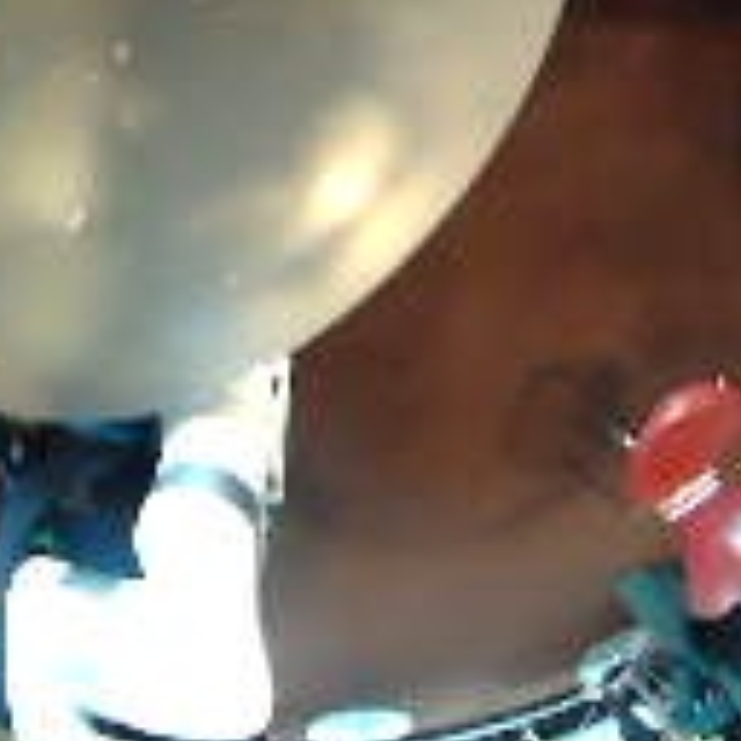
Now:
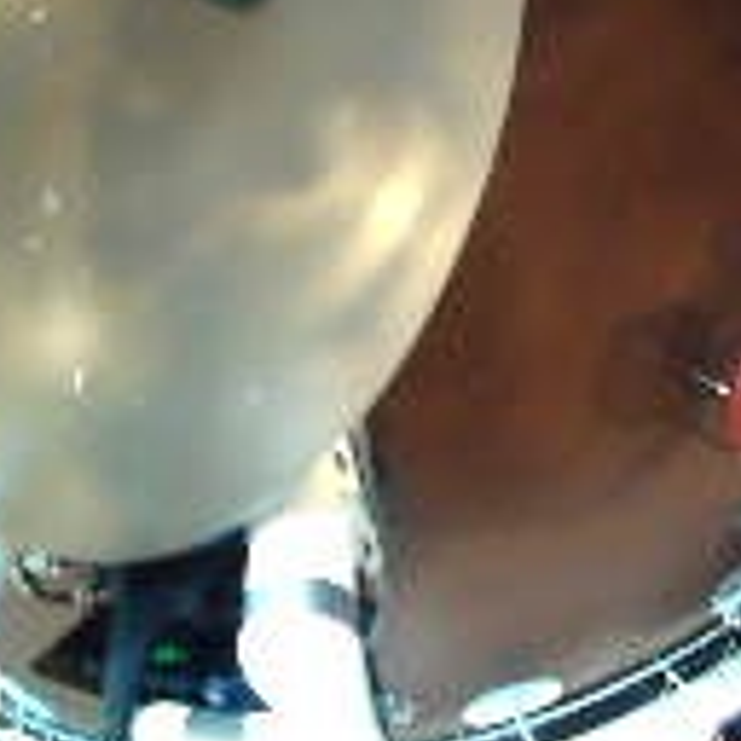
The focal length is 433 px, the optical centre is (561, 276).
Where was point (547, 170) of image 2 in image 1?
[511, 205]
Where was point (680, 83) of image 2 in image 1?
[650, 159]
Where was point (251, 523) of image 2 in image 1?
[169, 417]
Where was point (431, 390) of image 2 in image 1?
[348, 384]
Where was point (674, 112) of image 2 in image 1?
[638, 184]
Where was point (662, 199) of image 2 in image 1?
[609, 259]
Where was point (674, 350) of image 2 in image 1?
[589, 403]
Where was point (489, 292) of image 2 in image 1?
[428, 303]
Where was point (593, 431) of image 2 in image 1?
[495, 465]
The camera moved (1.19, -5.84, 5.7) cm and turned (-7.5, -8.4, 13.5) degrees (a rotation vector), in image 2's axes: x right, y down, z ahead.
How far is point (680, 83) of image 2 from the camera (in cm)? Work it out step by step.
Match in image 1: (650, 159)
Lens distortion: too large to triangulate
Depth ≈ 118.8 cm
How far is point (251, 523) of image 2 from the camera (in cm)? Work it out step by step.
Match in image 1: (169, 417)
Lens distortion: too large to triangulate
Depth ≈ 29.2 cm
